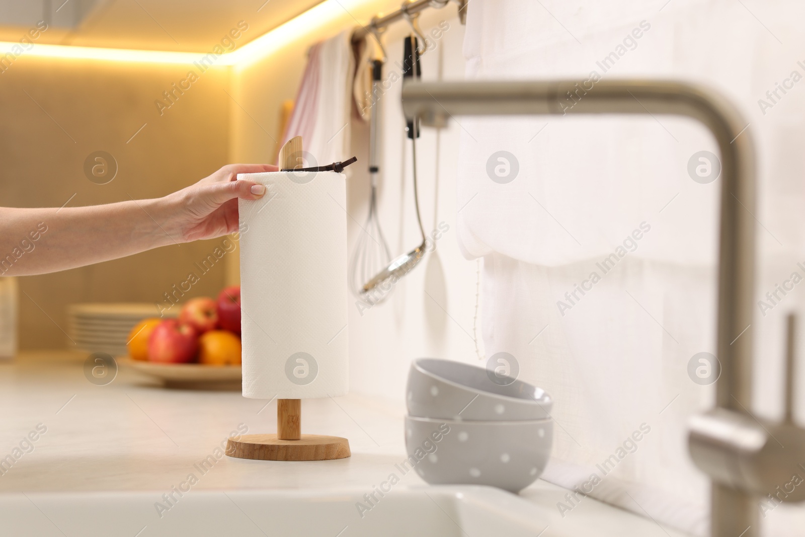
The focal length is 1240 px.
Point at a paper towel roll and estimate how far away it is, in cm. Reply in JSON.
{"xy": [294, 286], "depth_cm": 113.7}
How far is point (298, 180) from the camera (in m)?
1.143
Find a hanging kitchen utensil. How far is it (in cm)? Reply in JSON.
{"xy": [414, 255], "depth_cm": 149.0}
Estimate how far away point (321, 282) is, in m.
1.147
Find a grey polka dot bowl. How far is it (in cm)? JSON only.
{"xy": [479, 452], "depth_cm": 101.7}
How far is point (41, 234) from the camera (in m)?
1.228
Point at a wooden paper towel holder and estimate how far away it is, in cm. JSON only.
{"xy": [289, 409], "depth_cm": 118.8}
